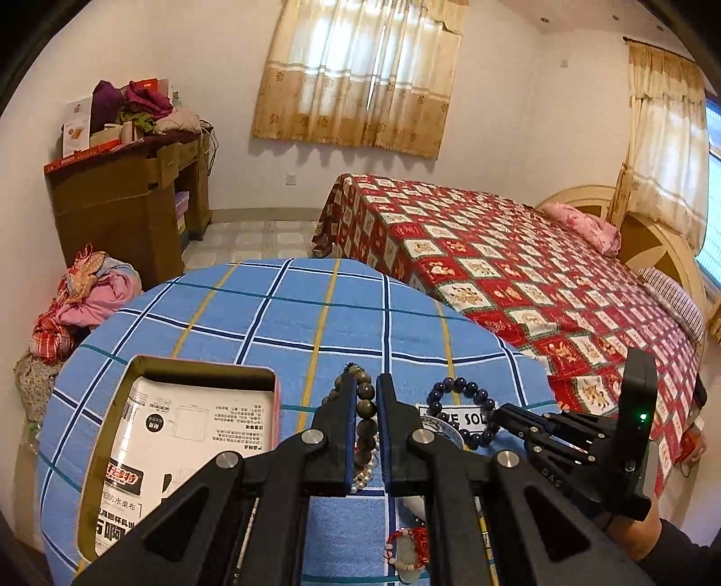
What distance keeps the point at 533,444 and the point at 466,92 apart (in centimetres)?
259.6

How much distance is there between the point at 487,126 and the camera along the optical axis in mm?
1925

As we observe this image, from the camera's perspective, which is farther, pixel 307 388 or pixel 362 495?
pixel 307 388

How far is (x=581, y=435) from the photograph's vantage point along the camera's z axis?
172 millimetres

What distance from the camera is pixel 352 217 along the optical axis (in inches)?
41.10

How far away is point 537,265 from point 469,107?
198.7 centimetres

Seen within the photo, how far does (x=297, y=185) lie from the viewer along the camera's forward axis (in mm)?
2007

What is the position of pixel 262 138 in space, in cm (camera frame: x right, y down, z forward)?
(-75.0, -128.0, 167.2)

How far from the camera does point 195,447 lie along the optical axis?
18.0cm

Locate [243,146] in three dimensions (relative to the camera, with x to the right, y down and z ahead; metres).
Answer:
(-0.901, -1.222, 1.664)

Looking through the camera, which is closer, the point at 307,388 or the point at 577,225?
the point at 307,388

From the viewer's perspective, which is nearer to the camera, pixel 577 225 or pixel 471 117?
pixel 577 225

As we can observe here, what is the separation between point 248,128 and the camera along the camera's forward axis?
158.1 centimetres

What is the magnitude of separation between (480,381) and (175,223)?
141.4cm

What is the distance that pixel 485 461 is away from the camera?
6.6 cm

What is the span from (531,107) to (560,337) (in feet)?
9.224

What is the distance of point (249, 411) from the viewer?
0.218 metres

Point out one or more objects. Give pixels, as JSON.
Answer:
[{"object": "tin", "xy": [135, 451]}, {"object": "red beaded charm", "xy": [408, 548]}, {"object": "brown bead bracelet", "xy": [366, 406]}]
